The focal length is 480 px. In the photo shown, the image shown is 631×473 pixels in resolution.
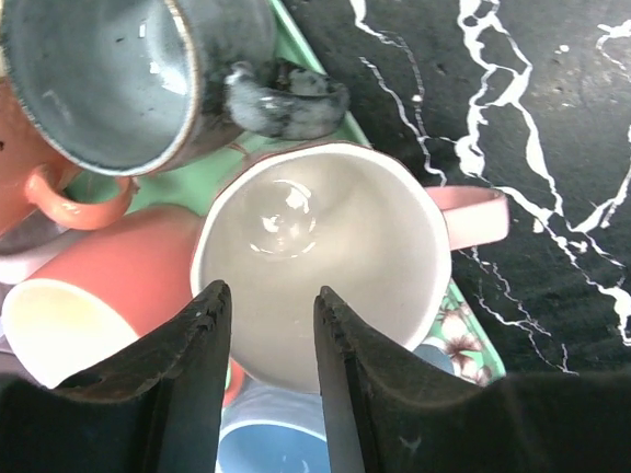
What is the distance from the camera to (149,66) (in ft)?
0.792

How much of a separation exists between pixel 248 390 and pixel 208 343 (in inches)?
6.27

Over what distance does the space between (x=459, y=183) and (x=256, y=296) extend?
0.391ft

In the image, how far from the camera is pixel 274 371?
16.5 cm

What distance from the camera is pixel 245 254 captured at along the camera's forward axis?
0.195m

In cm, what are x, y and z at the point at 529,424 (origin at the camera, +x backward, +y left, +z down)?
(-3.3, -1.4, 1.3)

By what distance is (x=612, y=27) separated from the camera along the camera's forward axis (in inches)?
7.69

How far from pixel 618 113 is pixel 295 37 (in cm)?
14.1

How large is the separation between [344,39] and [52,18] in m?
0.123

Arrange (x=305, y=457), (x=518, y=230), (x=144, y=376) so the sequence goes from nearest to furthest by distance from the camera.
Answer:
(x=144, y=376) < (x=518, y=230) < (x=305, y=457)

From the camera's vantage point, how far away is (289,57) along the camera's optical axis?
21.6 centimetres

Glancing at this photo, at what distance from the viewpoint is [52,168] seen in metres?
0.205

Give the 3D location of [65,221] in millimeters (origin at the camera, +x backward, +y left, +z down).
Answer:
(-197, 109, -6)

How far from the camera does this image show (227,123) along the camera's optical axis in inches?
6.90

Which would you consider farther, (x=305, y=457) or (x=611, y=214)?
(x=305, y=457)

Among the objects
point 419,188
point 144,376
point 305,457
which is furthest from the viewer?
point 305,457

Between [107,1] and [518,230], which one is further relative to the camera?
[518,230]

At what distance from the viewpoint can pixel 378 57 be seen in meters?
0.221

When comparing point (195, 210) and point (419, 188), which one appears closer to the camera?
point (419, 188)

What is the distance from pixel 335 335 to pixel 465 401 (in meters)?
0.062

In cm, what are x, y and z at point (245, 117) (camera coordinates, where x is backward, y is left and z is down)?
(-16.5, 2.5, -4.2)

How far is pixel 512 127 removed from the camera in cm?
22.2
